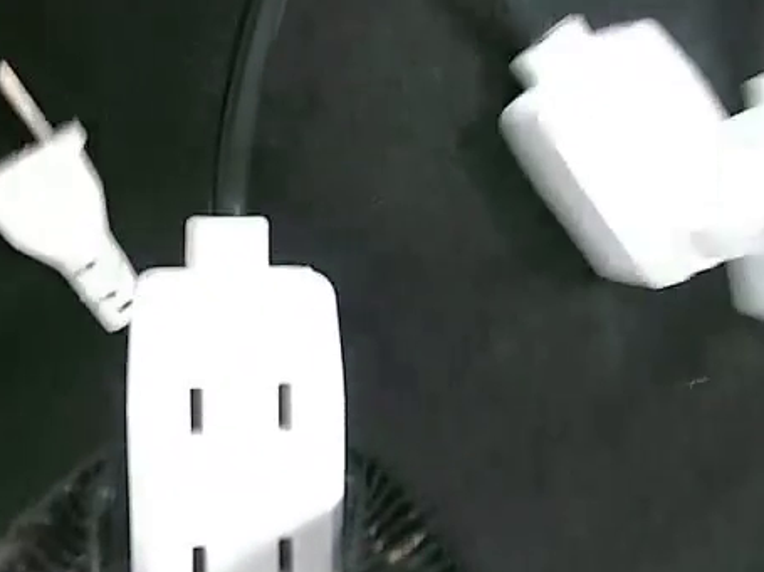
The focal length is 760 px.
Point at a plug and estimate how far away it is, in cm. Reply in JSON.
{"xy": [42, 195], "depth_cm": 13.5}
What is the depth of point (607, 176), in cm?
15.0
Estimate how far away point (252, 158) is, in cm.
14.7
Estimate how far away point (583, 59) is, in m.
0.143
